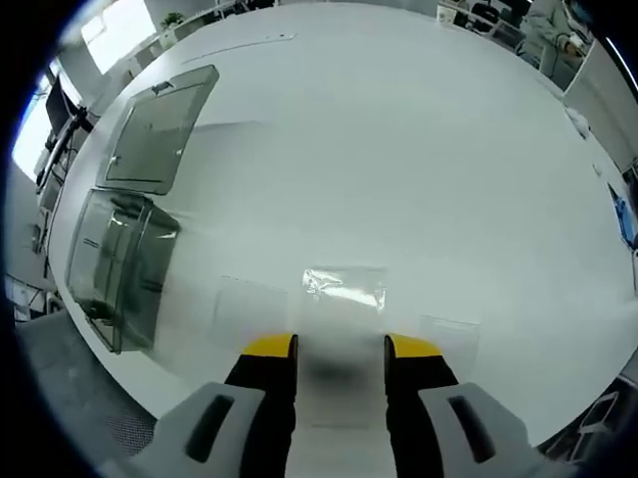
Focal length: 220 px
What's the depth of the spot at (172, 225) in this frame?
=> 14.5 cm
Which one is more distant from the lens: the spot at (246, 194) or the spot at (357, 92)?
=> The spot at (357, 92)
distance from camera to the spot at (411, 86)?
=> 19.5 cm
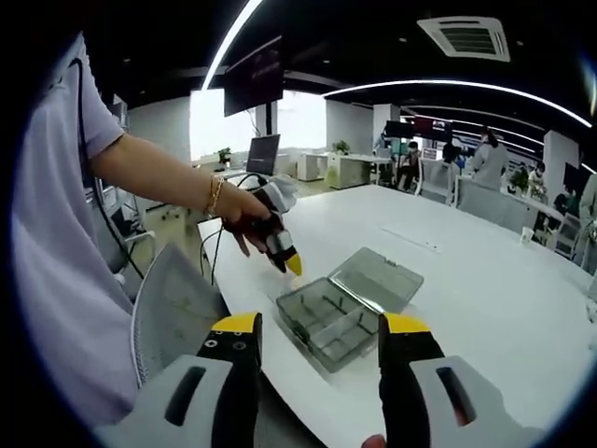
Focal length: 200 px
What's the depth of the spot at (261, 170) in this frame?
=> 104.5 cm
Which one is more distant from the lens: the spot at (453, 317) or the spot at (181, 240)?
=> The spot at (181, 240)
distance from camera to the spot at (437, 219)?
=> 80.0 cm
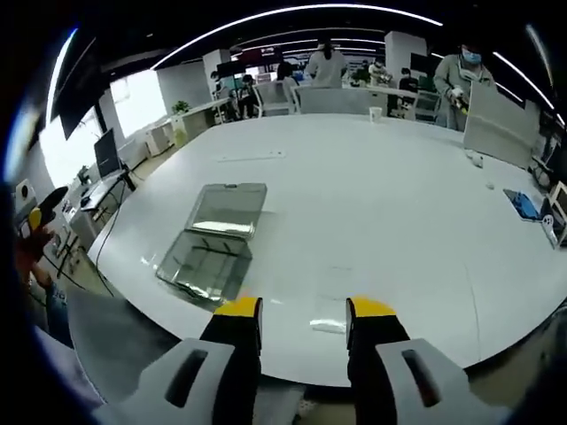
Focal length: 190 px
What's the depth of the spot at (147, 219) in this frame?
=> 46.0 cm
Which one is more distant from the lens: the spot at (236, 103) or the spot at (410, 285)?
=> The spot at (236, 103)
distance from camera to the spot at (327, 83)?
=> 187.7 cm
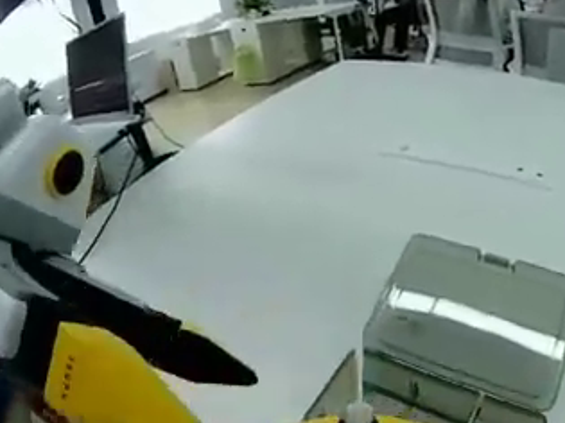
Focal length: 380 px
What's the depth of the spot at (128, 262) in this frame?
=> 54.2 cm
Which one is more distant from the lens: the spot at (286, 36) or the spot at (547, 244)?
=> The spot at (286, 36)
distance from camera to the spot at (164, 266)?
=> 51.2 cm
